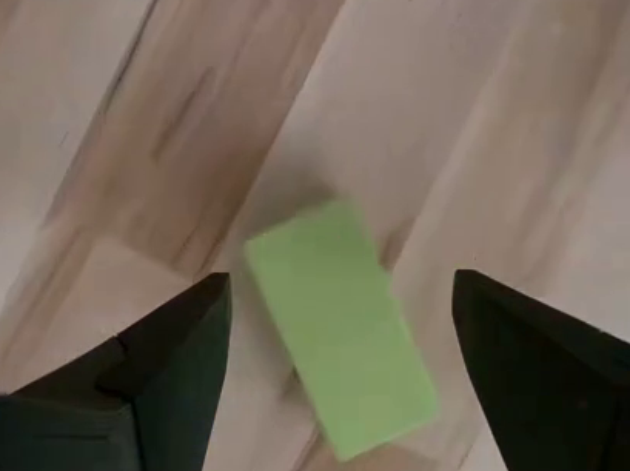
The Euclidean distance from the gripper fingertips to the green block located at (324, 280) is 13 mm.
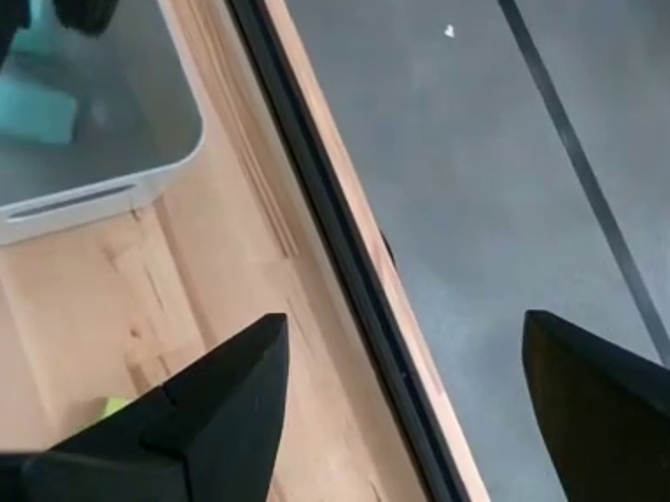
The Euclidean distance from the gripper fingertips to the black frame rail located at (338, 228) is 273 mm.
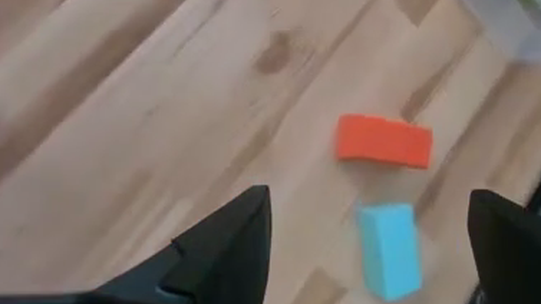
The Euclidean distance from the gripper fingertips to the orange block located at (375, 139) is 206 mm.
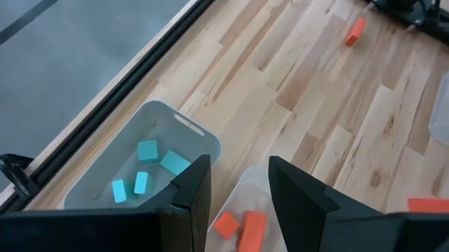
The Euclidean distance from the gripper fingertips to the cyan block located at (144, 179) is 253 mm.
